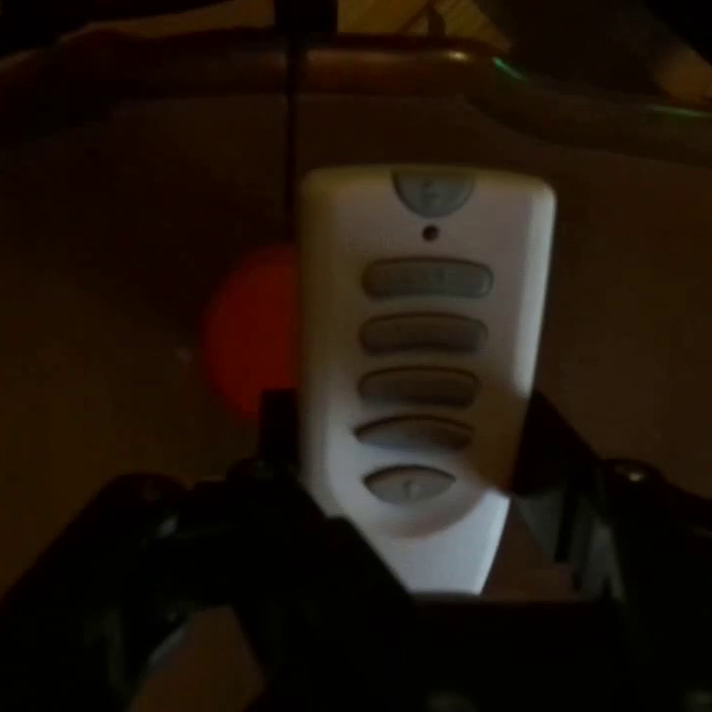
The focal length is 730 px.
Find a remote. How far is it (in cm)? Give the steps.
Position in the image: (426, 336)
Opposite edges: (300, 375), (532, 382)
Size in pixels = sqrt((532 - 300)**2 + (382 - 375)**2) = 232 px
Real size ~ 4.5 cm
Depth = focal length * real size / size in pixels = 730 * 4.5 / 232 = 14.2 cm
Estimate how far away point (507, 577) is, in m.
0.27
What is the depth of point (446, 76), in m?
0.23
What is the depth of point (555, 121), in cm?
22.9
